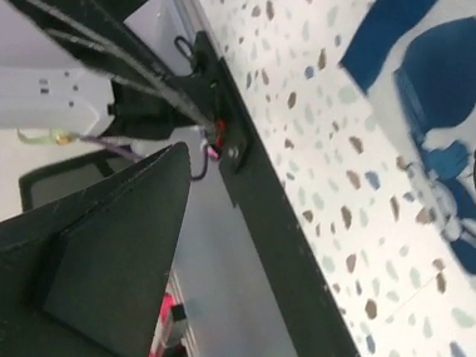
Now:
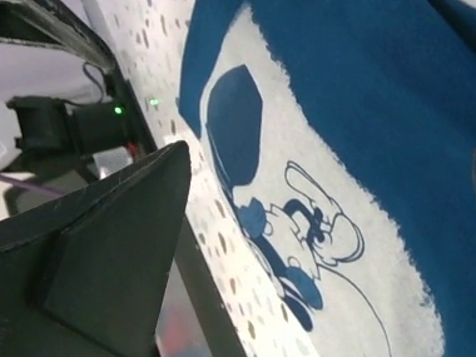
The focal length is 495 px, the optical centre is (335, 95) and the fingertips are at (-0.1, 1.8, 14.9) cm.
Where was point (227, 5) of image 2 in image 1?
out of view
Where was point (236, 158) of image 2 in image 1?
[441, 102]
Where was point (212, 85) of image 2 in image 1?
[417, 34]
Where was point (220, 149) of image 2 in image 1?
[419, 93]
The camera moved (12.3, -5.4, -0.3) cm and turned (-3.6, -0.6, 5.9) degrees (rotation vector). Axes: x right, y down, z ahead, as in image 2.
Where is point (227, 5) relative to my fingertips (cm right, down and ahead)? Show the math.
In image 1: out of view, so can't triangulate
Depth by eye ~ 25.8 cm
Right of the camera = (x - centre x) * depth / focal length = (227 - 335) * 25.8 / 495 = -5.6 cm
Down from the camera = (y - centre y) * depth / focal length = (5 - 95) * 25.8 / 495 = -4.7 cm
From the fingertips = (right, down, depth) - fingertips = (-5.6, -4.7, 25.8) - (-0.1, 1.8, 14.9) = (-5.5, -6.5, 10.9) cm
Is that point where the fingertips would close? no
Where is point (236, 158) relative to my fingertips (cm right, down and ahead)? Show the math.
In image 1: (441, 102)
Lens distortion: small
With the camera's turn undone = (441, 102) rotated by (3.6, 0.6, -5.9) degrees = (445, 60)
Shift in x = 445 - 236 = 209 px
Pixels from centre = 445 - 335 = 110 px
Depth = (focal length * move right - pixels from centre * move ahead) / shift = (495 * 12.3 - 110 * (-0.3)) / 209 = (6088.5 - (-33)) / 209 = 6121.5 / 209 = 29.3 cm
Right of the camera = (x - centre x) * depth / focal length = (236 - 335) * 29.3 / 495 = -5.9 cm
Down from the camera = (y - centre y) * depth / focal length = (158 - 95) * 29.3 / 495 = 3.7 cm
From the fingertips = (right, down, depth) - fingertips = (-5.9, 3.7, 29.3) - (-0.1, 1.8, 14.9) = (-5.8, 1.9, 14.4) cm
Is that point where the fingertips would close? no
